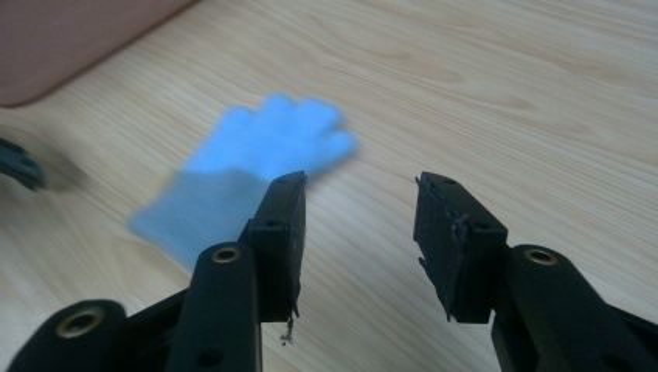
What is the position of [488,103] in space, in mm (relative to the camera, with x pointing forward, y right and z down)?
(226, 107, -56)

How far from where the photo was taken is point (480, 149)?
20.6 centimetres

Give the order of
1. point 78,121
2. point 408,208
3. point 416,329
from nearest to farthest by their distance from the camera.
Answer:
point 416,329, point 408,208, point 78,121

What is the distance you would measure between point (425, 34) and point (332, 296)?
0.710 feet

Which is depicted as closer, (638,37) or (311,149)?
(311,149)

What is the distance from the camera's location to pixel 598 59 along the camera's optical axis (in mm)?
243

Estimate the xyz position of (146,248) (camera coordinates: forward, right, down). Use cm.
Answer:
(18.2, -9.9, 3.4)

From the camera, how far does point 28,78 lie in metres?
0.234

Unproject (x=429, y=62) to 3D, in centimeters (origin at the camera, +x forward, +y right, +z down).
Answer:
(25.0, 7.5, -9.1)

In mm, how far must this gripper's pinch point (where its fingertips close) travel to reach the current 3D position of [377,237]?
72

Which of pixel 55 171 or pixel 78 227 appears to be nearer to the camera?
pixel 78 227

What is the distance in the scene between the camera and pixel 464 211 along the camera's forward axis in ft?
0.252

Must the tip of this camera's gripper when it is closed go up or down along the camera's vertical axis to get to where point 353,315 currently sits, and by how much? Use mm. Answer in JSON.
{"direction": "down", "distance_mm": 55}

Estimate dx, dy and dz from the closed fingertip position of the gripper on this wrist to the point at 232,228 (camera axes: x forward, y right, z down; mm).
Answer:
(58, -58, 15)

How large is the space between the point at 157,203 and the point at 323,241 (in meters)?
0.090

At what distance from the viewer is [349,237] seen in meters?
0.180

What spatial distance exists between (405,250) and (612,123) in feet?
0.532

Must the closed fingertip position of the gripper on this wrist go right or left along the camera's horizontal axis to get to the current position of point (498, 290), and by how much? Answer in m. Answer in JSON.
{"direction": "right", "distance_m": 0.028}

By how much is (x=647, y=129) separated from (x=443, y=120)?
0.124m

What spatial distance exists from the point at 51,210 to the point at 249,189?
12.1 cm

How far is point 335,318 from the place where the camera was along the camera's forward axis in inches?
6.26

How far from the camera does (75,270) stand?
0.582 feet

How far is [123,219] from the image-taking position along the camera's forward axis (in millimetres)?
192

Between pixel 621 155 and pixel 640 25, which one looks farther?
pixel 640 25

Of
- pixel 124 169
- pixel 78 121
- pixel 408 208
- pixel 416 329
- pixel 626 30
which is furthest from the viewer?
pixel 626 30

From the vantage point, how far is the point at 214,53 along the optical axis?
0.267 m

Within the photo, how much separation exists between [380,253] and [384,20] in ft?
0.666
